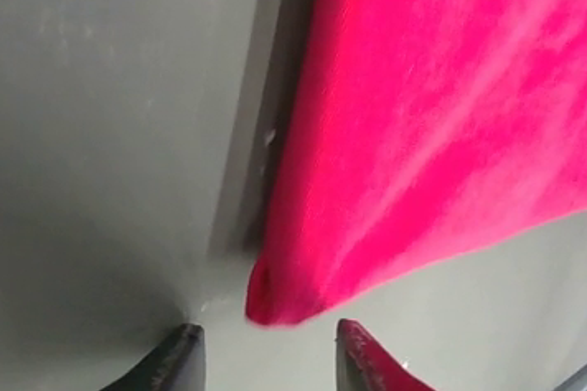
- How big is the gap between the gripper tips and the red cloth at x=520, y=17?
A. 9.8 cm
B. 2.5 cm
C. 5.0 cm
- A
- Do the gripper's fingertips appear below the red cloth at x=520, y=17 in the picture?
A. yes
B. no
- A
